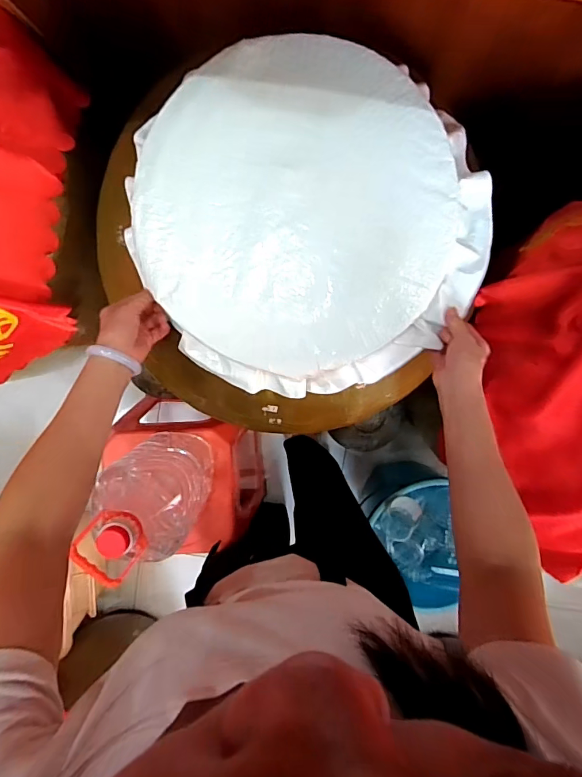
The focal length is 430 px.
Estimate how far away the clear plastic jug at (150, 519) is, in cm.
73.7
